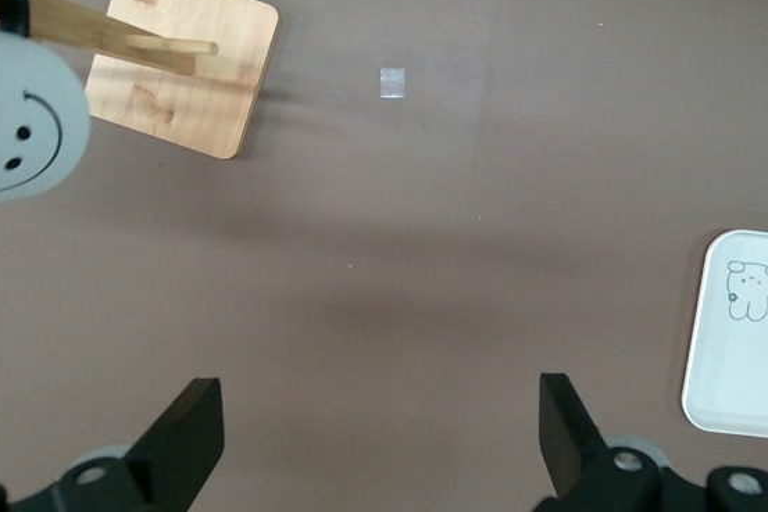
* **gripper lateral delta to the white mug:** Left: 16.7 centimeters
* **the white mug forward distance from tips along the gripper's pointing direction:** 8.7 centimeters
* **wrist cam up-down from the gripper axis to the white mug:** Up: 8.8 centimeters
